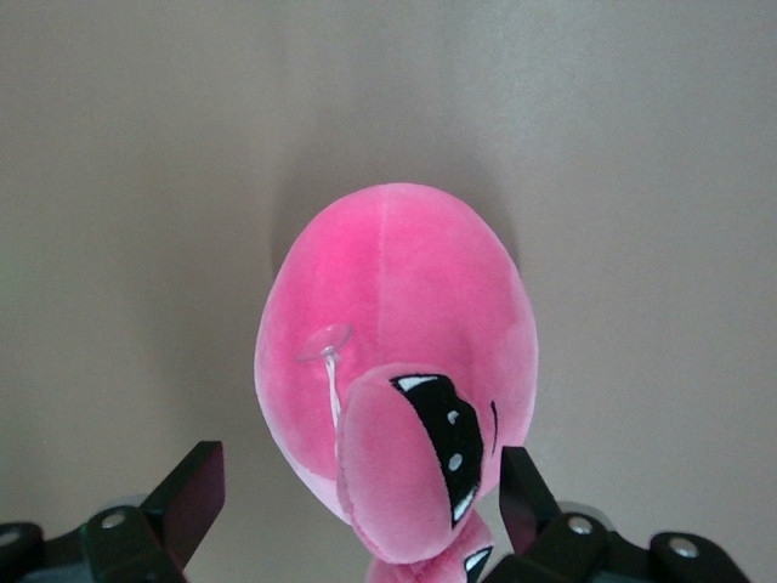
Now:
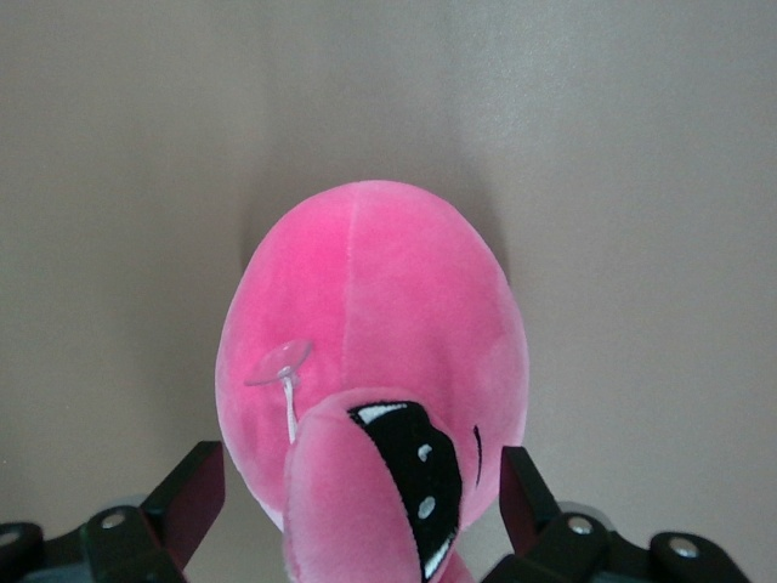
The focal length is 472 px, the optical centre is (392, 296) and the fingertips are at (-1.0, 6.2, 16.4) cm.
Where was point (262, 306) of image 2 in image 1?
[303, 294]
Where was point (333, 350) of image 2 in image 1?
[369, 332]
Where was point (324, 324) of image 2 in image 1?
[361, 310]
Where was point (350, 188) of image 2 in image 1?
[378, 190]
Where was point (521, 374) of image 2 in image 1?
[531, 358]
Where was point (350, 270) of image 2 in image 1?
[382, 263]
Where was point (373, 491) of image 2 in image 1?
[413, 445]
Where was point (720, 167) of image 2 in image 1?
[714, 172]
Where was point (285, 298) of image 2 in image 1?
[325, 287]
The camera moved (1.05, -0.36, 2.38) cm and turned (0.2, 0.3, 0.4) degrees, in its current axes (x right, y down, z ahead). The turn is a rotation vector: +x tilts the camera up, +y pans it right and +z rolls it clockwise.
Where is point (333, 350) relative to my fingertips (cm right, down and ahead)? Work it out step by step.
Match in image 1: (369, 332)
Lens distortion: small
Without the rotation = (369, 332) rotated by (-0.2, -0.3, -0.4) degrees = (367, 334)
Shift in x = 367 - 333 = 34 px
Pixels from centre = 367 - 392 = -25 px
Depth = (focal length × move right - pixels from centre × move ahead) / shift = (472 × 1.05 - (-25) × 2.38) / 34 = (495.6 - (-59.5)) / 34 = 555.1 / 34 = 16.3 cm
Right of the camera = (x - centre x) × depth / focal length = (333 - 392) × 16.3 / 472 = -2.0 cm
Down from the camera = (y - centre y) × depth / focal length = (350 - 296) × 16.3 / 472 = 1.9 cm
Offset = (right, down, depth) - fingertips = (-2.0, 1.9, 16.3) - (-1.0, 6.2, 16.4) = (-1.0, -4.3, -0.1) cm
If I closed now, would that point be between the fingertips? no
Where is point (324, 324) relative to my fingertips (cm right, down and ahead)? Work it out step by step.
Match in image 1: (361, 310)
Lens distortion: small
Without the rotation = (361, 310) rotated by (-0.2, -0.3, -0.4) degrees = (359, 312)
Shift in x = 359 - 324 = 35 px
Pixels from centre = 359 - 392 = -33 px
Depth = (focal length × move right - pixels from centre × move ahead) / shift = (472 × 1.05 - (-33) × 2.38) / 35 = (495.6 - (-78.54)) / 35 = 574.14 / 35 = 16.4 cm
Right of the camera = (x - centre x) × depth / focal length = (324 - 392) × 16.4 / 472 = -2.4 cm
Down from the camera = (y - centre y) × depth / focal length = (324 - 296) × 16.4 / 472 = 1.0 cm
Offset = (right, down, depth) - fingertips = (-2.4, 1.0, 16.4) - (-1.0, 6.2, 16.4) = (-1.4, -5.2, 0.0) cm
If I closed now, would that point be between the fingertips? no
